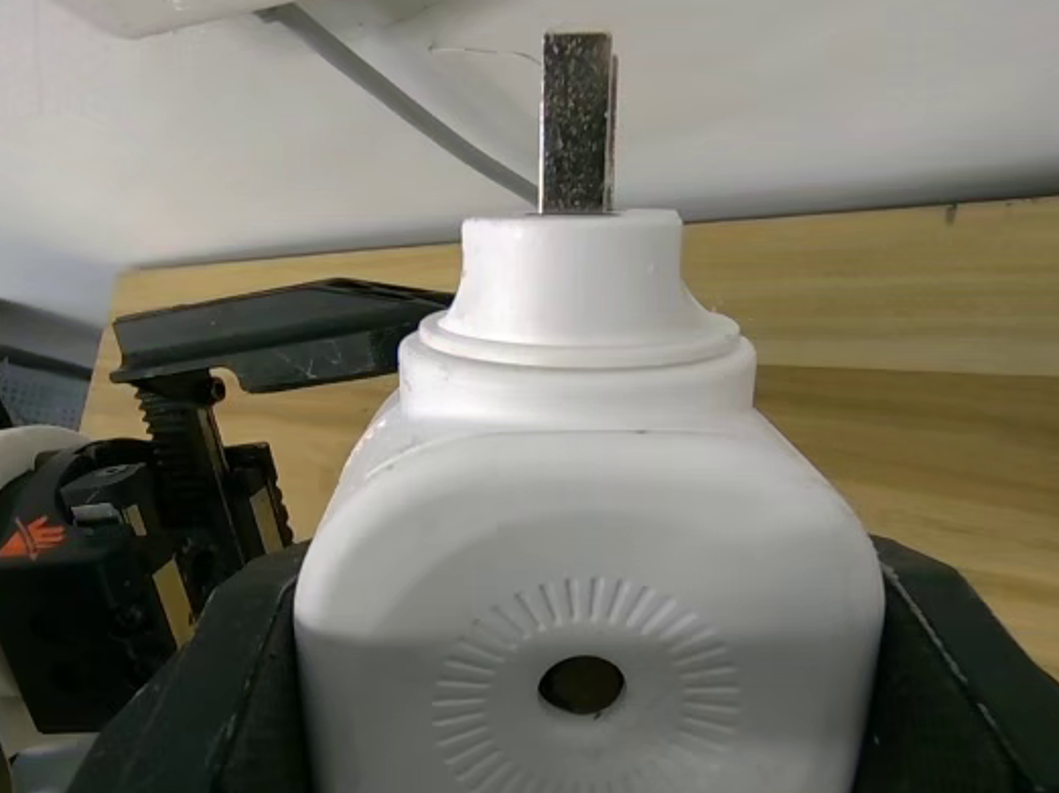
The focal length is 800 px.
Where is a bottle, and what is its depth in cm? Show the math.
Location: (589, 609)
Edges: (305, 566), (877, 566)
Apparent size = 877 − 305 = 572 px
True size ≈ 5.3 cm
Distance = focal length × true size ÷ apparent size = 800 × 5.3 ÷ 572 = 7.4 cm
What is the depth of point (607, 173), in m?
0.077
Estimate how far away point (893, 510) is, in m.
0.249
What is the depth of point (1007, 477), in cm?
23.3
